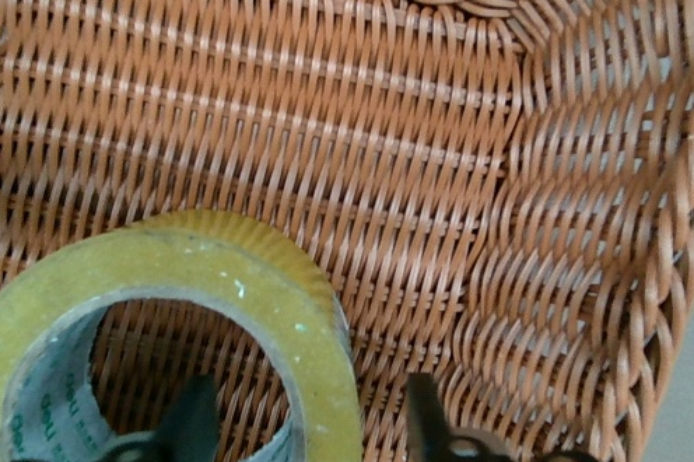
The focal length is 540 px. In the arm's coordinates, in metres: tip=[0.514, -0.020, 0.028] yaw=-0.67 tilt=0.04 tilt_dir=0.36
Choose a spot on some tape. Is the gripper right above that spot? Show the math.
Tape: pixel (17, 396)
Going straight down, the gripper lands at: (310, 399)
Error right in the picture ~ -0.078 m
Error up in the picture ~ 0.010 m
Picture right, in the arm's axes = (cos(yaw), sin(yaw)) = (cos(-0.67), sin(-0.67)) = (0.784, -0.621)
Picture up, in the arm's axes = (-sin(yaw), cos(yaw)) = (0.621, 0.784)
Move = error right * picture right + error up * picture up = -0.078 * (0.784, -0.621) + 0.010 * (0.621, 0.784) = (-0.055, 0.056) m
Goal = tip + move = (0.514, -0.020) + (-0.055, 0.056) = (0.459, 0.036) m
Length of the move = sqrt((-0.055)**2 + 0.056**2) = 0.078 m
Lined up (within 0.02 m)? 0.078 >= 0.02, so no
